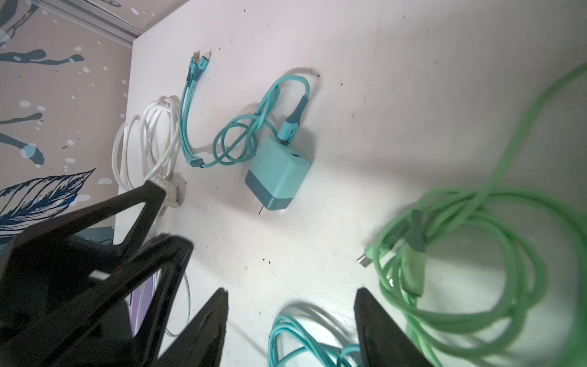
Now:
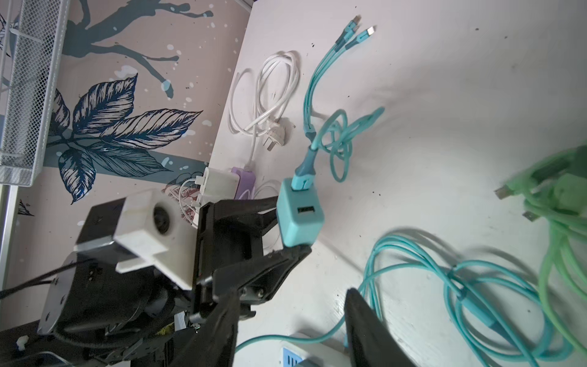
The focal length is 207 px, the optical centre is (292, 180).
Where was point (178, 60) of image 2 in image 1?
[41, 117]
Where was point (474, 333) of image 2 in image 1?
out of view
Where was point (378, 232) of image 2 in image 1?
[275, 308]
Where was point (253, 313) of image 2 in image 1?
out of view
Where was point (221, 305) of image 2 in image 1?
on the gripper
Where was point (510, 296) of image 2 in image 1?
out of view
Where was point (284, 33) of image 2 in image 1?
[163, 76]
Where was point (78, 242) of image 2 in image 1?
moved
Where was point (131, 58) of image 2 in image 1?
out of view
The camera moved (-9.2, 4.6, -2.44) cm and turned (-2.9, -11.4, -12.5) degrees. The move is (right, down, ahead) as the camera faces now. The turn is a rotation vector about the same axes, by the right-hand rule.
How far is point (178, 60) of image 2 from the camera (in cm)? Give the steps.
Same point in image 1: (41, 117)
Lens distortion: small, but non-square pixels can throw off triangulation
Estimated depth ≈ 53.9 cm
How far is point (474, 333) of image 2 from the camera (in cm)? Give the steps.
Same point in image 1: out of view, so can't triangulate
Estimated depth ≈ 15.7 cm
